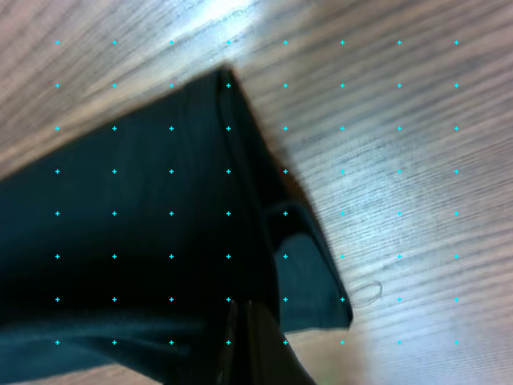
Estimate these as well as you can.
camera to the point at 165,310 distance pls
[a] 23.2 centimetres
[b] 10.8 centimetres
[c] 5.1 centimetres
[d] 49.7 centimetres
[a] 23.2 centimetres

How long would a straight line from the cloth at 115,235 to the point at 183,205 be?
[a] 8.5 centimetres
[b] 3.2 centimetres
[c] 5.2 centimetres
[c] 5.2 centimetres

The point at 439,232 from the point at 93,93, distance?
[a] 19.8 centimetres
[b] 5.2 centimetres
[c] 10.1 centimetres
[a] 19.8 centimetres

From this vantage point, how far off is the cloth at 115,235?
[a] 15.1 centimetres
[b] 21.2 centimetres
[b] 21.2 centimetres

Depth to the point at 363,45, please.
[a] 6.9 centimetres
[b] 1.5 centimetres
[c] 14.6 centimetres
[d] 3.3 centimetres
[c] 14.6 centimetres

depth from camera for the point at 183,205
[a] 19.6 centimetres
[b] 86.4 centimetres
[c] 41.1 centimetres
[a] 19.6 centimetres

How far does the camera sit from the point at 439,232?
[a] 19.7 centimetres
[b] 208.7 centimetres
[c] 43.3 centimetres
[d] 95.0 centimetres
[a] 19.7 centimetres

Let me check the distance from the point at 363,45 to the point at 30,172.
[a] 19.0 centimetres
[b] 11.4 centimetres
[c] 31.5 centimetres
[a] 19.0 centimetres

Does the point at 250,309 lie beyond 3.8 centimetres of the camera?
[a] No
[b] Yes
[b] Yes

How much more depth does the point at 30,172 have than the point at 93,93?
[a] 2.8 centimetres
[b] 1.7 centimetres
[a] 2.8 centimetres

